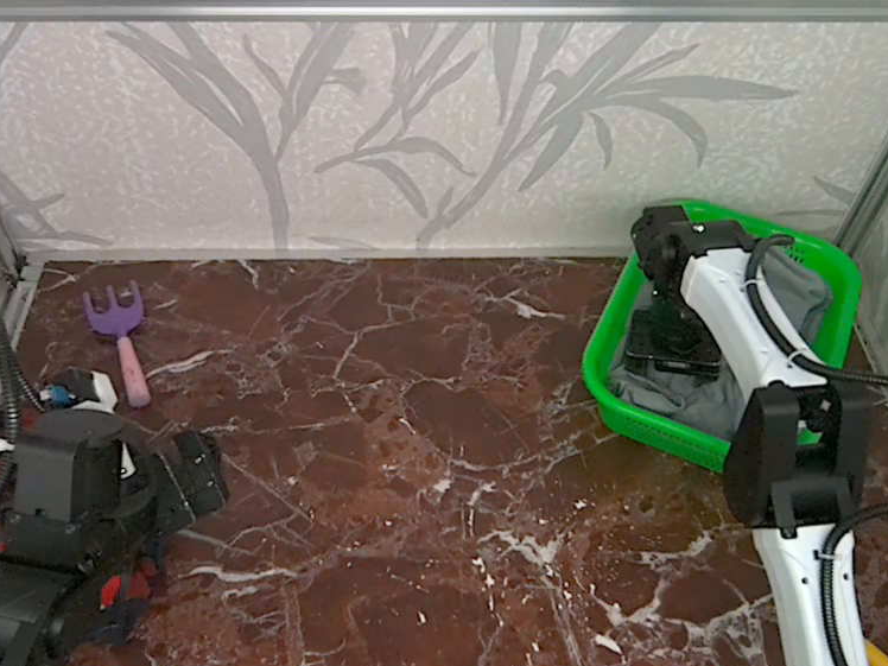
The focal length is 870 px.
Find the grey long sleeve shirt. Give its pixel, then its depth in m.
(793, 284), 1.095 m
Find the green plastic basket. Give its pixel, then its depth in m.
(847, 278), 1.100 m
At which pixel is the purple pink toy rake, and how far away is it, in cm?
(119, 317), 117.0 cm
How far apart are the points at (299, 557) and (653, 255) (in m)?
0.49
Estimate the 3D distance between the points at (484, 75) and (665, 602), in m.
0.65
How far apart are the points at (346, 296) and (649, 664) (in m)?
0.60
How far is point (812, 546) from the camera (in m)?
0.71
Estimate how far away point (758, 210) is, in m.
1.24
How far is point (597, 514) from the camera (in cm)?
99.5
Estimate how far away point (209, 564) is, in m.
0.95
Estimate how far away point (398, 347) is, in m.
1.15
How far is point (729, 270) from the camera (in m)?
0.82
